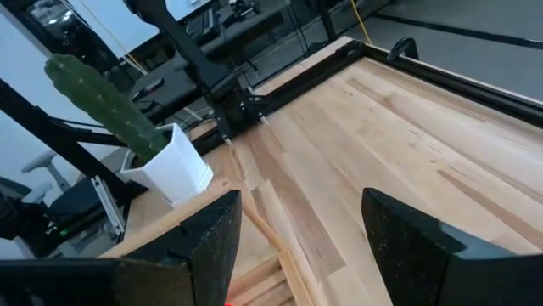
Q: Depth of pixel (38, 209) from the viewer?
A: 0.718 metres.
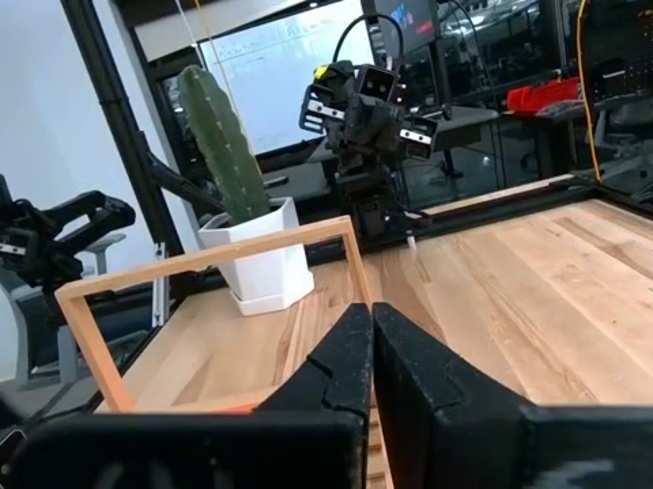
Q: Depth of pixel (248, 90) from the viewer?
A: 3.442 metres.
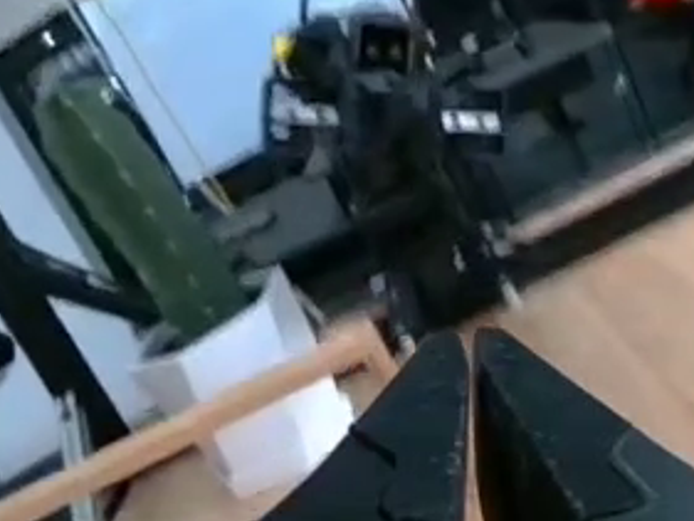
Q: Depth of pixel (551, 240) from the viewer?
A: 0.792 metres.
